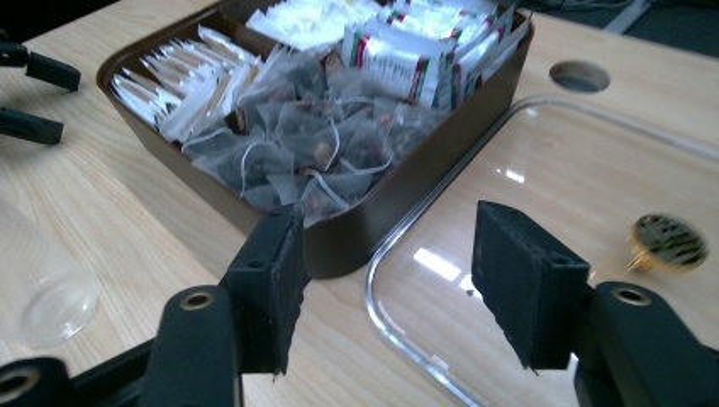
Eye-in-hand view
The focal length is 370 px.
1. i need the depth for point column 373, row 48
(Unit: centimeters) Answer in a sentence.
Relative to the camera, point column 373, row 48 sits at a depth of 25.8 cm.
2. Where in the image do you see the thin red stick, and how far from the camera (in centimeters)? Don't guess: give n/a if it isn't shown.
n/a
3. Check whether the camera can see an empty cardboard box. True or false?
False
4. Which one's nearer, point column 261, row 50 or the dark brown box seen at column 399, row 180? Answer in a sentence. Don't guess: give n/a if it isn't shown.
For point column 261, row 50 versus the dark brown box seen at column 399, row 180, closer to the camera is the dark brown box seen at column 399, row 180.
